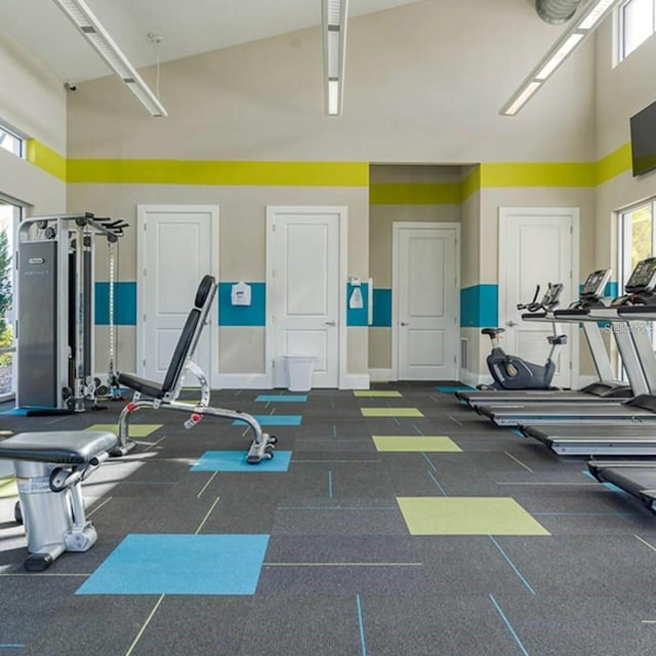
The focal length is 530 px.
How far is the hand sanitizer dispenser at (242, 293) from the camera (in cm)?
728.1
